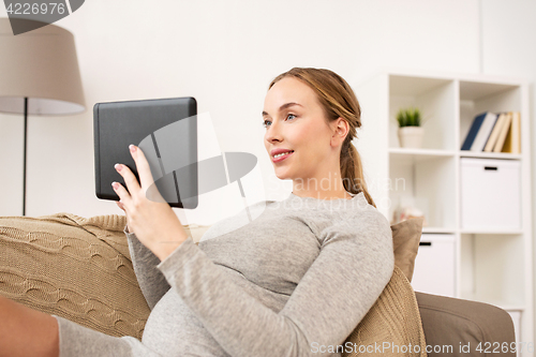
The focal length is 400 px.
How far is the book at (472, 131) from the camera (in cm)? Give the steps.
Opposite edges: (481, 113), (464, 150)
Physical size: about 21.8 cm
Size in pixels = sqrt((481 - 464)^2 + (150 - 113)^2) = 41 px
Distance from the camera = focal length * physical size / size in pixels = 400 * 21.8 / 41 = 212.7 cm
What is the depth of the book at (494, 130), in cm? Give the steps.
Opposite edges: (503, 113), (486, 152)
Physical size: about 21.9 cm
Size in pixels = sqrt((503 - 486)^2 + (152 - 113)^2) = 43 px
Distance from the camera = focal length * physical size / size in pixels = 400 * 21.9 / 43 = 203.7 cm
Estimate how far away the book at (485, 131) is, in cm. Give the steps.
Opposite edges: (492, 113), (475, 151)
Physical size: about 22.0 cm
Size in pixels = sqrt((492 - 475)^2 + (151 - 113)^2) = 42 px
Distance from the camera = focal length * physical size / size in pixels = 400 * 22.0 / 42 = 209.5 cm
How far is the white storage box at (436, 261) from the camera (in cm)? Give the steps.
Opposite edges: (433, 233), (433, 294)
Physical size: about 29.2 cm
Size in pixels = 294 - 233 = 61 px
Distance from the camera = focal length * physical size / size in pixels = 400 * 29.2 / 61 = 191.5 cm
